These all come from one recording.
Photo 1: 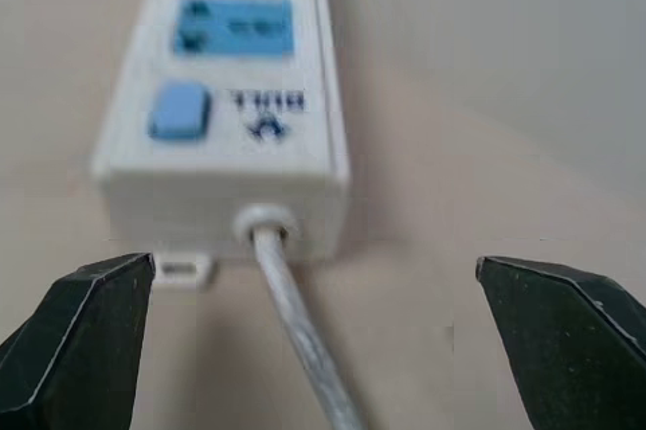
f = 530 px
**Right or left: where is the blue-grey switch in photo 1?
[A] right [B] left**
B

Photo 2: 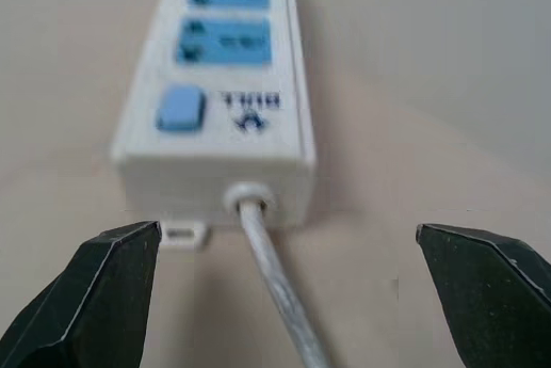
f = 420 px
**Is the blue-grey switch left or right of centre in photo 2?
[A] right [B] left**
B

